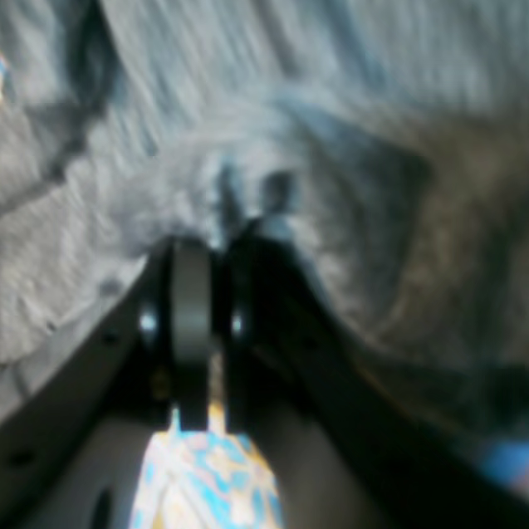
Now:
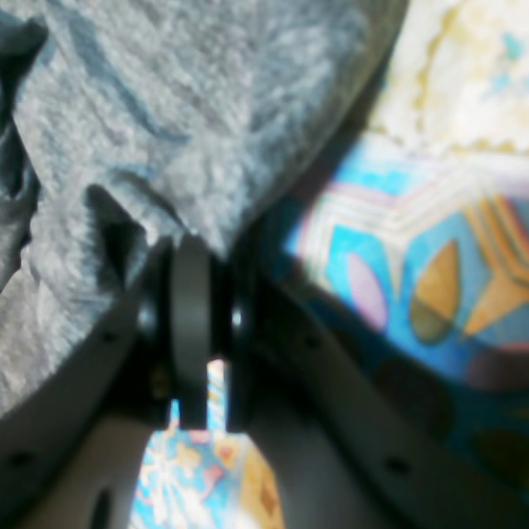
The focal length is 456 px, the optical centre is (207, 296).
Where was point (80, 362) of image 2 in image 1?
on the gripper
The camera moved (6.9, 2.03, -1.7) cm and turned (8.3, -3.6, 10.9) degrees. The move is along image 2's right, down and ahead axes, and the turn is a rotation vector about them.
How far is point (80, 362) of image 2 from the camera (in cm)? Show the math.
Match in image 1: it moves with the camera, so can't triangulate
Estimated depth ≈ 7.8 cm
